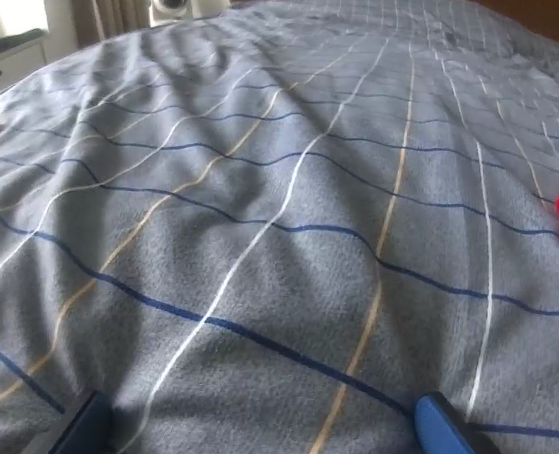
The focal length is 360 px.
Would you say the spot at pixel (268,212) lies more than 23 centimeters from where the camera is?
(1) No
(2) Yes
1
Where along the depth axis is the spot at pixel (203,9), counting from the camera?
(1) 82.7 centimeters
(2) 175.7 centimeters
2
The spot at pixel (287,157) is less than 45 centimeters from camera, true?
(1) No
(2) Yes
2
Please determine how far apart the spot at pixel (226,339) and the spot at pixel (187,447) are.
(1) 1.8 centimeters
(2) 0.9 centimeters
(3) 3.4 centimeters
3
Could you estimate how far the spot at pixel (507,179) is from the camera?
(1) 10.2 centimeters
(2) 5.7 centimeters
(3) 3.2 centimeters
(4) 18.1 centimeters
4
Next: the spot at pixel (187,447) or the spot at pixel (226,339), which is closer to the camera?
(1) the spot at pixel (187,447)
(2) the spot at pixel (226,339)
1
